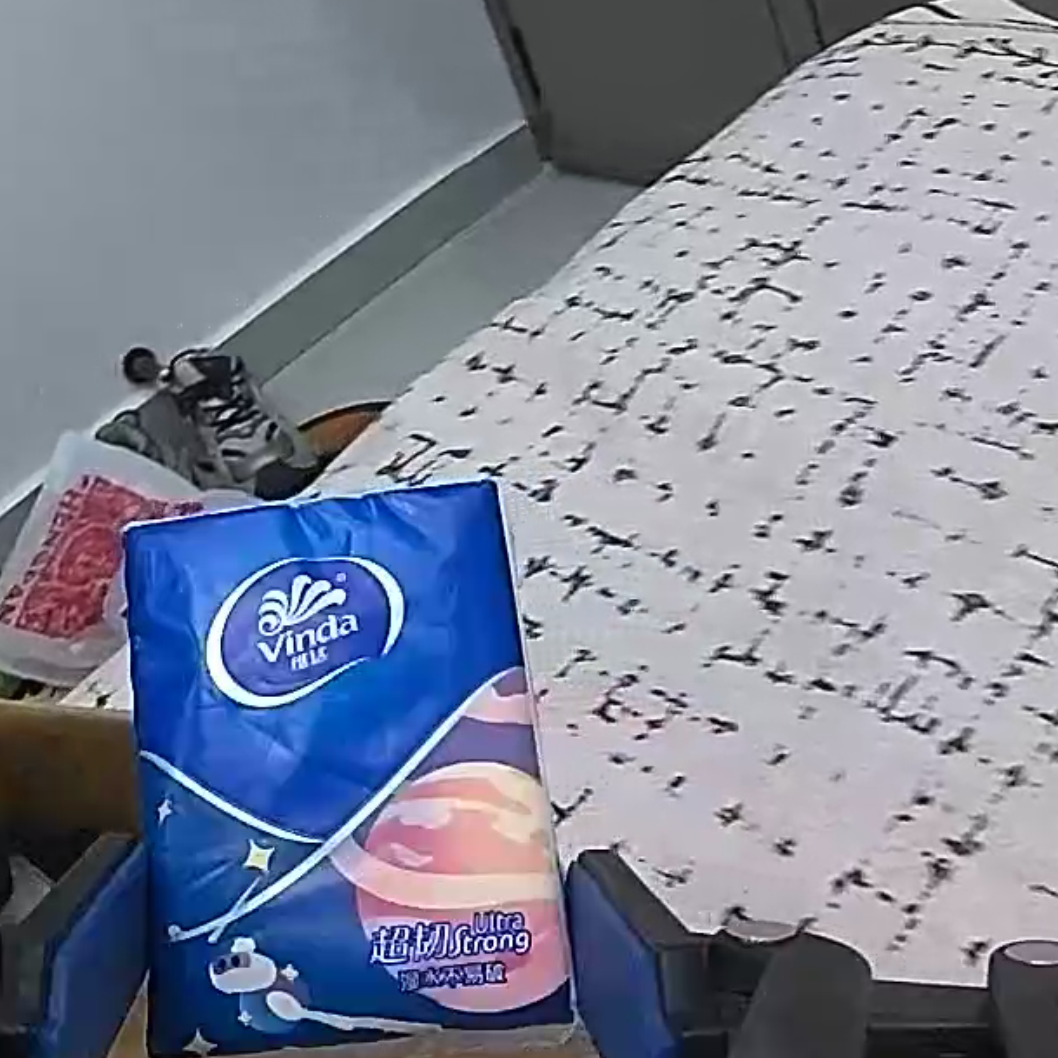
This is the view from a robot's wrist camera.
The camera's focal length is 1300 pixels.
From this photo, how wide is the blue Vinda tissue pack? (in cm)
4.4 centimeters
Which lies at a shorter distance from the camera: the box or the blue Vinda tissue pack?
The blue Vinda tissue pack
